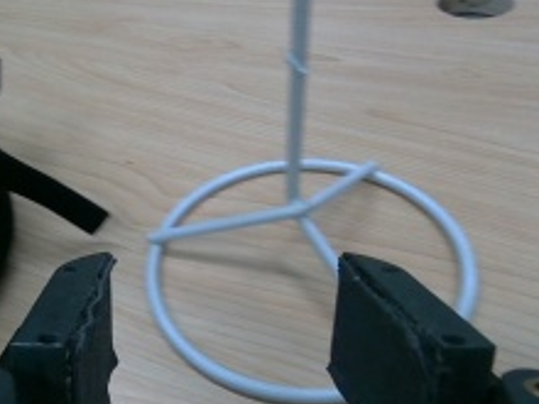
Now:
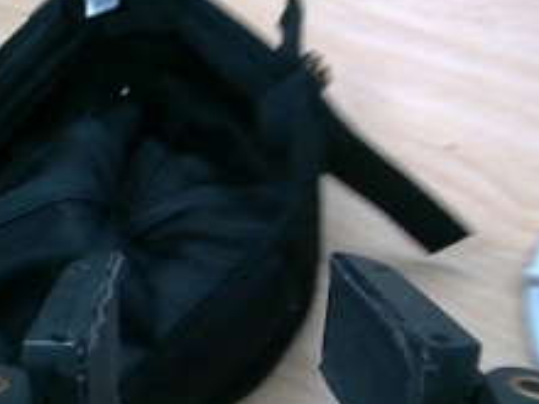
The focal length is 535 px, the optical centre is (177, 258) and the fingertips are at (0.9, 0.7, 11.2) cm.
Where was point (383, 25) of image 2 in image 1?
[102, 79]
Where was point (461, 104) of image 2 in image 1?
[143, 131]
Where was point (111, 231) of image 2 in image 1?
out of view
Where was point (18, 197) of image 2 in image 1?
out of view
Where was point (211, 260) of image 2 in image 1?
out of view
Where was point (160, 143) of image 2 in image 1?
out of view
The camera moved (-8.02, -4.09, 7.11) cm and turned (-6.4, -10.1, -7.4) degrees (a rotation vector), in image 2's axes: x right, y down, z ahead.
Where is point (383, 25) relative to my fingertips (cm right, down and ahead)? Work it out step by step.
Match in image 1: (102, 79)
Lens distortion: small
Corrected for the turn = (102, 79) rotated by (6.4, 10.1, 7.4) degrees = (224, 8)
Disparity in x = 224 - 383 = -159 px
Pixels from centre = 224 - 177 = 47 px
Depth = (focal length * move right - pixels from centre * move ahead) / disparity = (535 * (-8.02) - 47 * 7.11) / (-159) = (-4290.7 - 334.17) / (-159) = -4624.87 / (-159) = 29.1 cm
Right of the camera: about 11.3 cm
Down from the camera: about -12.8 cm
Offset = (right, down, depth) - fingertips = (11.3, -12.8, 29.1) - (0.9, 0.7, 11.2) = (10.4, -13.5, 17.9) cm
Would the fingertips close on that exact spot? no
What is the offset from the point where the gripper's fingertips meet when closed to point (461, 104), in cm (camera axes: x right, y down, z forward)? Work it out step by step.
Match in image 1: (143, 131)
Lens distortion: small
Corrected for the turn = (143, 131) rotated by (6.4, 10.1, 7.4) degrees = (259, 67)
Disparity in x = 259 - 461 = -202 px
Pixels from centre = 259 - 177 = 82 px
Depth = (focal length * move right - pixels from centre * move ahead) / disparity = (535 * (-8.02) - 82 * 7.11) / (-202) = (-4290.7 - 583.02) / (-202) = -4873.72 / (-202) = 24.1 cm
Right of the camera: about 12.9 cm
Down from the camera: about -7.1 cm
Offset = (right, down, depth) - fingertips = (12.9, -7.1, 24.1) - (0.9, 0.7, 11.2) = (12.0, -7.8, 12.9) cm
Would the fingertips close on that exact spot? no
